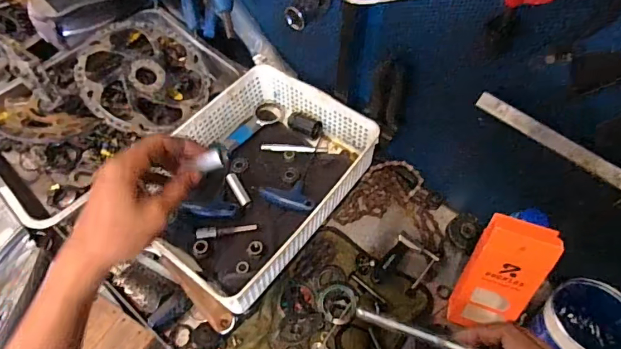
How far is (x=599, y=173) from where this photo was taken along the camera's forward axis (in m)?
0.434

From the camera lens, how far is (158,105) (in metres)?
0.735

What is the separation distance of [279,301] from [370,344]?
13.8 centimetres

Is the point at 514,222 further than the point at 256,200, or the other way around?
the point at 256,200

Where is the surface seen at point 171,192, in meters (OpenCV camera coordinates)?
(-0.127, 0.016, 0.401)

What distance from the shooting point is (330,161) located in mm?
689

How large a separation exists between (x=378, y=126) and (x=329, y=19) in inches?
6.45

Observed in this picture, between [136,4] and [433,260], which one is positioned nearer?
[433,260]

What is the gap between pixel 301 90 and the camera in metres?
0.707

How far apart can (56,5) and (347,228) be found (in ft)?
1.993

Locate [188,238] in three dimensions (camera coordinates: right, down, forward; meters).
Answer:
(-0.172, 0.090, 0.617)

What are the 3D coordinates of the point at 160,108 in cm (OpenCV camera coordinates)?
(-25.2, -11.0, 74.0)

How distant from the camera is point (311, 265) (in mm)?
640

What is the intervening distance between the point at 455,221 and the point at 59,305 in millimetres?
520

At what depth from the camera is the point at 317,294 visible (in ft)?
2.020

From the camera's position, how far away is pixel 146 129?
686 mm

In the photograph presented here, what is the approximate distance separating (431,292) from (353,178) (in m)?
0.201

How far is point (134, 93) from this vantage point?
0.693 m

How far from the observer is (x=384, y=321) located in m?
0.398

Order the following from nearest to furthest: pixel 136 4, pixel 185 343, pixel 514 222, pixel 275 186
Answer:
pixel 514 222
pixel 185 343
pixel 275 186
pixel 136 4

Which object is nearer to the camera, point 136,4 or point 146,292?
point 146,292

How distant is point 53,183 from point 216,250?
278 millimetres

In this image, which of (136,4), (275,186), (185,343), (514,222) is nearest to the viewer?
(514,222)
